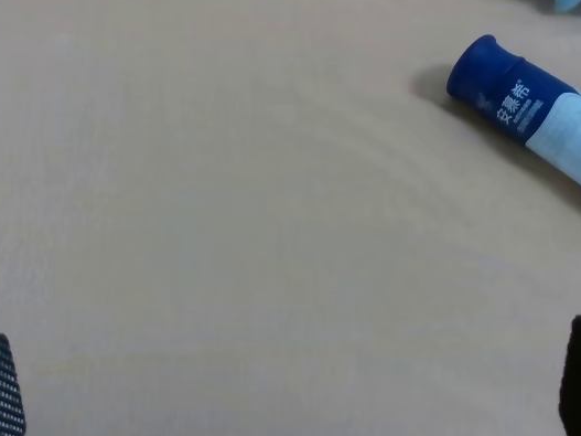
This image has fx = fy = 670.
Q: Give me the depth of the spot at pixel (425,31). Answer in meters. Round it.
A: 0.55 meters.
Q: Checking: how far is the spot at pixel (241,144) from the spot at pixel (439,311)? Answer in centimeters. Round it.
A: 18 centimeters.
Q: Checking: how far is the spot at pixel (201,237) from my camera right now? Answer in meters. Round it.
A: 0.43 meters.
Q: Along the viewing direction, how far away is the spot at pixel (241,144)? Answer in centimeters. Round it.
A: 47 centimeters.
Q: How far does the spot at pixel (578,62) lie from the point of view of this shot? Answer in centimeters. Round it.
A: 54 centimeters.
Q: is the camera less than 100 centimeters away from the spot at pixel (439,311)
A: Yes.
